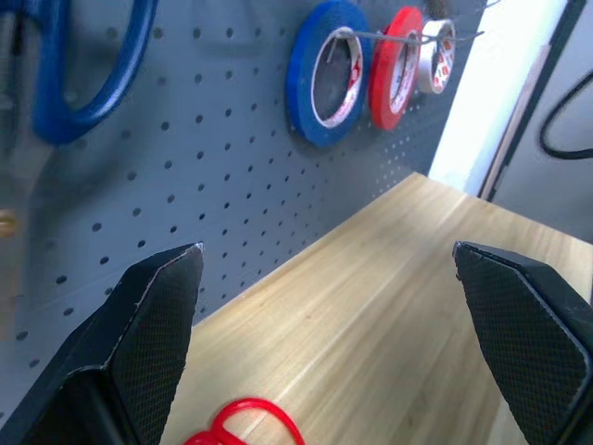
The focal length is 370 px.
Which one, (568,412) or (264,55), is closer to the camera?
(568,412)

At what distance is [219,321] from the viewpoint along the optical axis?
0.334 meters

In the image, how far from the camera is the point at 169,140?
0.227m

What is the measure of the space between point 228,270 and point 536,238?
1.534 feet

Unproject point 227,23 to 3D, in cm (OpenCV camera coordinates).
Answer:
(-4.0, -12.4, 22.2)

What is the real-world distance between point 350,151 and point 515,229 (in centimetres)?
31.3

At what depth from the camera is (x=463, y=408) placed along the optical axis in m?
0.293

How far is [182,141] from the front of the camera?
236 millimetres

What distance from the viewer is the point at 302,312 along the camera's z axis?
355mm

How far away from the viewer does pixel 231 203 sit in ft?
1.012

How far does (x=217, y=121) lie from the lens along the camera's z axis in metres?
0.252

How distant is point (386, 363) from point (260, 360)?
4.35 inches

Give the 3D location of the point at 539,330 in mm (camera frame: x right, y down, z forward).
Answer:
(47, 20, 68)

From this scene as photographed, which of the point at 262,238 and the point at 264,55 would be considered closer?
the point at 264,55

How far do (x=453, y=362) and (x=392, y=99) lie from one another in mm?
270

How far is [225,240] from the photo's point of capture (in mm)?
327

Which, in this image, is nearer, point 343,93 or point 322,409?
point 322,409
